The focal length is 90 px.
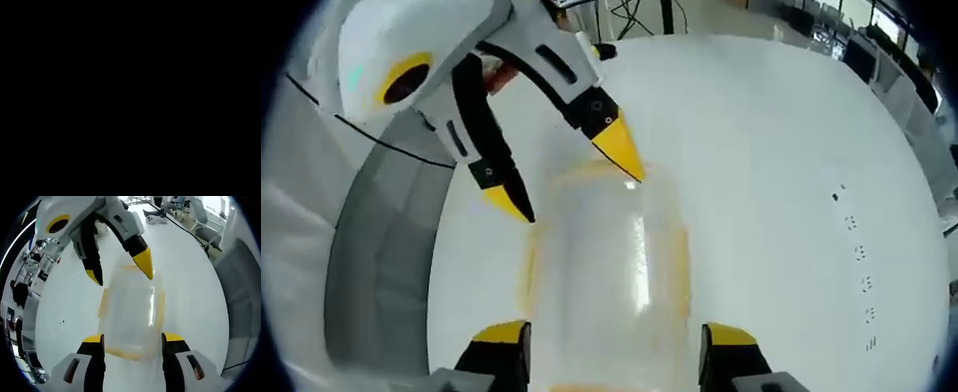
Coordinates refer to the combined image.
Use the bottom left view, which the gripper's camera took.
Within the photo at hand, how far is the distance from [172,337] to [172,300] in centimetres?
13.2

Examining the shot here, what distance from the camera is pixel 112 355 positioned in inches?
6.96

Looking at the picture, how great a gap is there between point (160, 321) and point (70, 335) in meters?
0.305

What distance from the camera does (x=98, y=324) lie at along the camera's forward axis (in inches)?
8.65

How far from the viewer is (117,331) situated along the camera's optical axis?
0.201 meters

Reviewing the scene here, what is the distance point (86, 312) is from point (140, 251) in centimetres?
24.3

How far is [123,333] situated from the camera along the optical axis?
19.5cm

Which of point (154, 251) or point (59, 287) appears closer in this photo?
point (154, 251)

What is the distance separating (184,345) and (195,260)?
0.963 ft

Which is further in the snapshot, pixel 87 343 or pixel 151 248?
pixel 151 248

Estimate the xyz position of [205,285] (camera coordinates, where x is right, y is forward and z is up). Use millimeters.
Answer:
(214, 188, 25)

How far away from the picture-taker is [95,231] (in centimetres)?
40.2

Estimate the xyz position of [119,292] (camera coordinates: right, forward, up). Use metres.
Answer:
(-0.038, 0.245, 0.006)

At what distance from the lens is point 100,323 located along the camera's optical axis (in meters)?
0.219

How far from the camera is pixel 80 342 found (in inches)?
8.19

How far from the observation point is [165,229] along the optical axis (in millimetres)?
340
